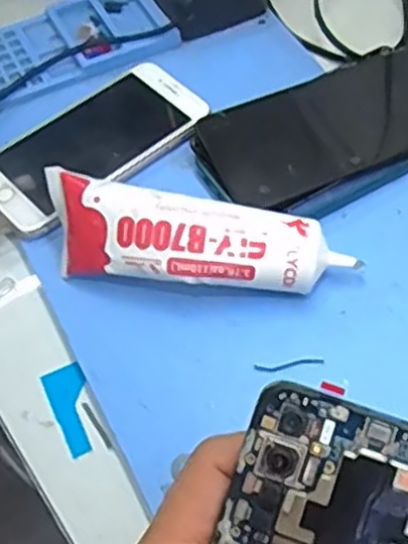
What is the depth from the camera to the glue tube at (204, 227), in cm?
37.2
